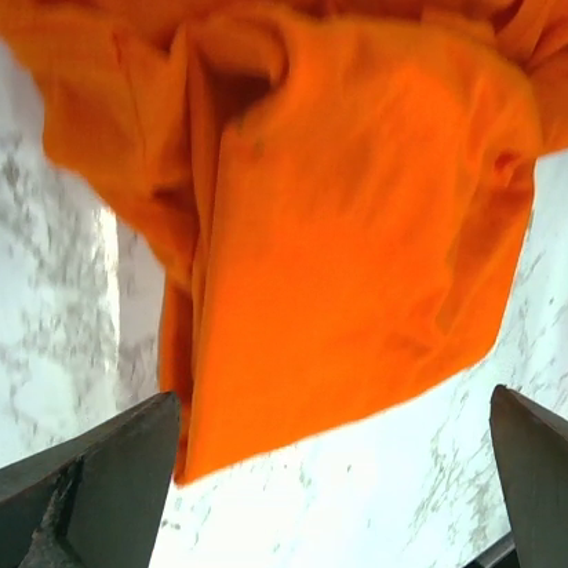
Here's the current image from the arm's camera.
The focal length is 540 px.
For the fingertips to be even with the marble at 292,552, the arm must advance 1.3 inches.
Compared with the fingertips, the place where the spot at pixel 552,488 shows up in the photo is lower.
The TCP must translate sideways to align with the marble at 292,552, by 1.1 inches left.
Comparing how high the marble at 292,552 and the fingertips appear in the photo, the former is lower.
